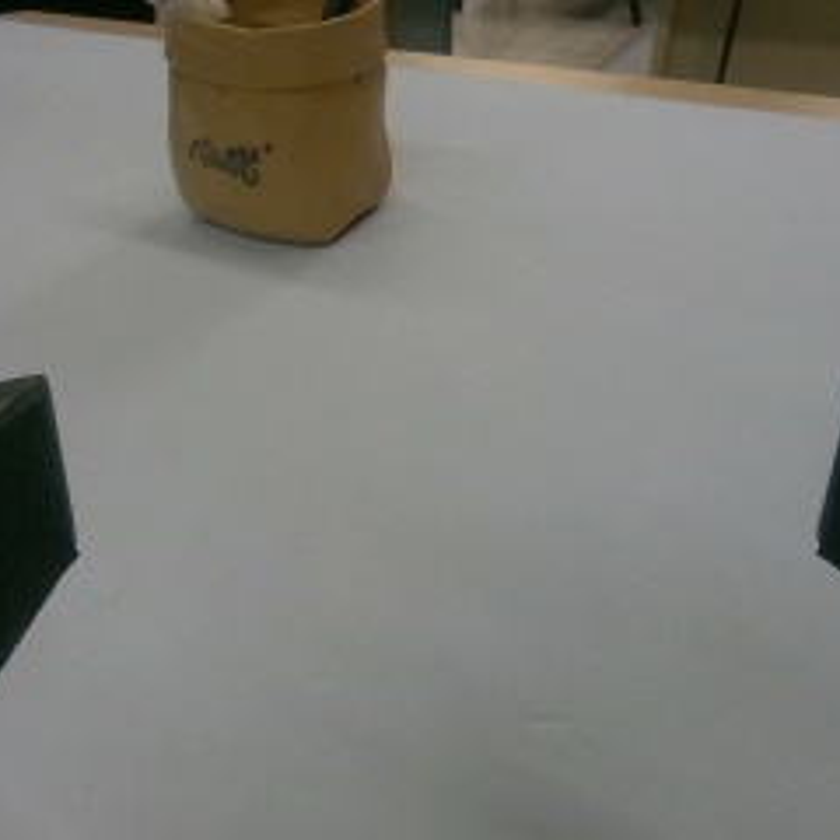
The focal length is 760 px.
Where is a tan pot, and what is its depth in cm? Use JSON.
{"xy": [281, 155], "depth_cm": 26.4}
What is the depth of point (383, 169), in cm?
29.5
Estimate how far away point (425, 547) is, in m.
0.175
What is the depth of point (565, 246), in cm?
27.8
